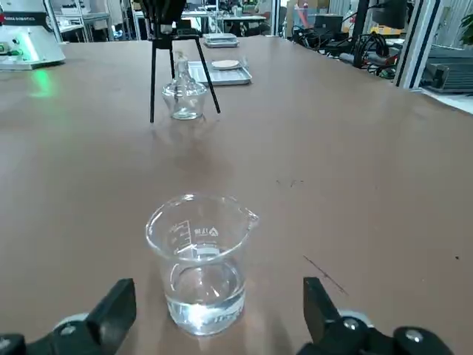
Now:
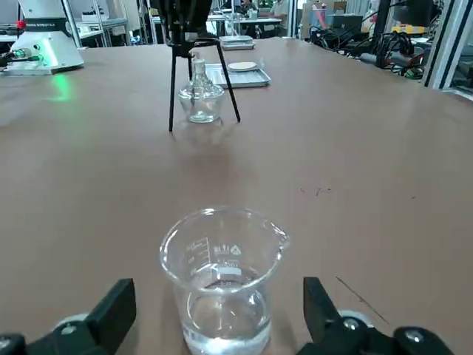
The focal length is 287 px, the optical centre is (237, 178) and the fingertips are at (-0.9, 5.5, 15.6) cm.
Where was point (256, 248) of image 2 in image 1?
[231, 230]
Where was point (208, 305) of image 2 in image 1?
[190, 278]
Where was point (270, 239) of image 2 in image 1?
[243, 221]
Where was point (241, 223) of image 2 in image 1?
[217, 208]
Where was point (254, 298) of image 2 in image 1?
[230, 272]
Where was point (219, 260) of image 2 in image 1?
[199, 241]
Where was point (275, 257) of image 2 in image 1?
[246, 233]
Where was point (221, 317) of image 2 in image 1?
[200, 290]
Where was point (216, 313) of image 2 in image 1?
[197, 285]
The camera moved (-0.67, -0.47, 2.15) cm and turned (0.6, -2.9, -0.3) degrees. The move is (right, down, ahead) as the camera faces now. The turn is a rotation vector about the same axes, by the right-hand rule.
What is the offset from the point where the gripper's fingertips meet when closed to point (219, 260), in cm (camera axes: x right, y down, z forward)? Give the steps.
Same point in image 1: (199, 241)
Lens distortion: small
Corrected for the turn = (199, 241) rotated by (-0.6, 2.9, 0.3) degrees = (213, 244)
Disparity in y = 244 - 260 = -16 px
Pixels from centre = 244 - 178 = 66 px
Depth = (focal length * move down - pixels from centre * move ahead) / disparity = (287 * (-0.47) - 66 * 2.15) / (-16) = (-134.89 - 141.9) / (-16) = -276.79 / (-16) = 17.3 cm
Right of the camera = (x - centre x) * depth / focal length = (219 - 237) * 17.3 / 287 = -1.1 cm
Down from the camera = (y - centre y) * depth / focal length = (260 - 178) * 17.3 / 287 = 4.9 cm
Offset = (right, down, depth) - fingertips = (-1.1, 4.9, 17.3) - (-0.9, 5.5, 15.6) = (-0.2, -0.6, 1.7) cm
Would closing now pinch that exact spot? no
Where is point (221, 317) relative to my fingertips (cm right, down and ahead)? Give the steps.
Same point in image 1: (200, 290)
Lens distortion: small
Corrected for the turn = (200, 290) rotated by (-0.6, 2.9, 0.3) degrees = (214, 293)
Disparity in y = 293 - 317 = -24 px
Pixels from centre = 293 - 178 = 115 px
Depth = (focal length * move down - pixels from centre * move ahead) / disparity = (287 * (-0.47) - 115 * 2.15) / (-24) = (-134.89 - 247.25) / (-24) = -382.14 / (-24) = 15.9 cm
Right of the camera = (x - centre x) * depth / focal length = (221 - 237) * 15.9 / 287 = -0.9 cm
Down from the camera = (y - centre y) * depth / focal length = (317 - 178) * 15.9 / 287 = 7.7 cm
Offset = (right, down, depth) - fingertips = (-0.9, 7.7, 15.9) - (-0.9, 5.5, 15.6) = (0.0, 2.2, 0.3) cm
Would closing now pinch that exact spot? no
